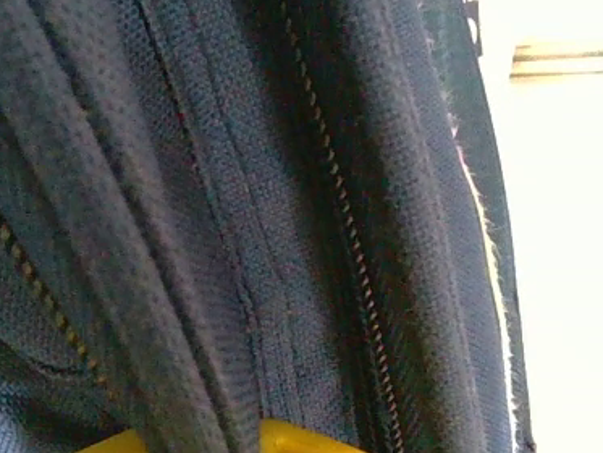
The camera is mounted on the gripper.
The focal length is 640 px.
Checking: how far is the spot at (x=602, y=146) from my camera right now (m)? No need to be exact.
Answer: Maybe 0.74 m.
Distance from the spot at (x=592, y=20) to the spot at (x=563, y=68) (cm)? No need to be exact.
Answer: Roughly 7 cm.
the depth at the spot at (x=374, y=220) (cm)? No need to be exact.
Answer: I'd say 8 cm.
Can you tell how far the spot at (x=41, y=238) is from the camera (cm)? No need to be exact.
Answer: I'd estimate 5 cm.
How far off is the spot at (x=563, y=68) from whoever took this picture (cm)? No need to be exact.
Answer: I'd estimate 78 cm.
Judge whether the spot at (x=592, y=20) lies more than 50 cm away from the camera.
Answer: Yep.
